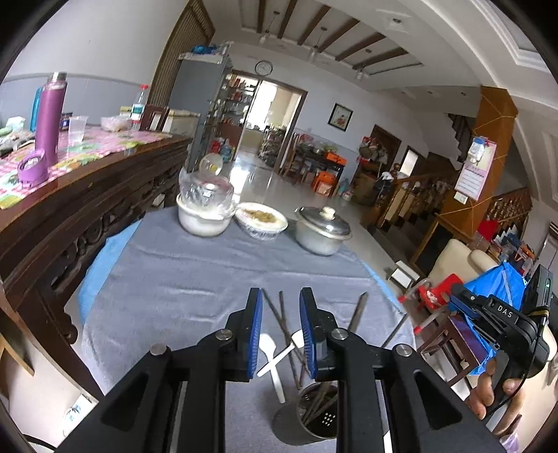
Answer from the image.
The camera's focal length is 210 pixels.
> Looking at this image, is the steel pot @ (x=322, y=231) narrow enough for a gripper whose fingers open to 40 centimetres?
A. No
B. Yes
B. Yes
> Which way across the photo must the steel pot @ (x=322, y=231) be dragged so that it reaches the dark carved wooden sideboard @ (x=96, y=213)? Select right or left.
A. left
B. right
A. left
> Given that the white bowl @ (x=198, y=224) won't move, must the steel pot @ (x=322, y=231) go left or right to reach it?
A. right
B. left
B. left
